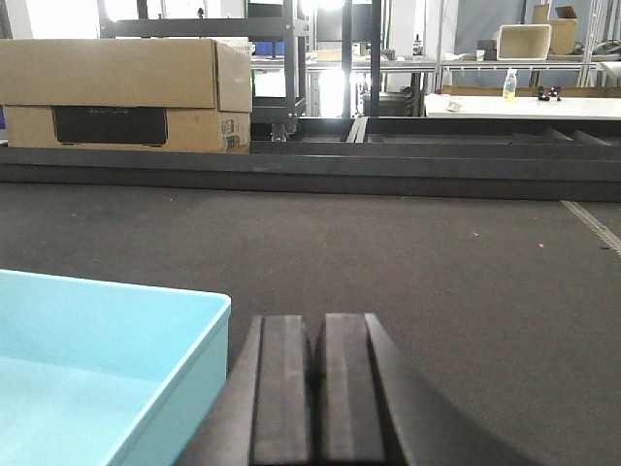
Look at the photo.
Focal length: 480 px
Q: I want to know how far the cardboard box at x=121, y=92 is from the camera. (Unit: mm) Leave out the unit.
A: 1007
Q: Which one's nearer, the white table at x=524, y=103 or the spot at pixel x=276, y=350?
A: spot at pixel x=276, y=350
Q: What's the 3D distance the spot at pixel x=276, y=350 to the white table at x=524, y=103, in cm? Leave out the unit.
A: 248.6
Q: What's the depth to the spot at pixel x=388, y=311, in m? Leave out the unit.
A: 0.582
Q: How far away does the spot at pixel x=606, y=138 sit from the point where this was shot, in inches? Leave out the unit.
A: 65.0
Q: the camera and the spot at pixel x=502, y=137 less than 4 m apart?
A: yes
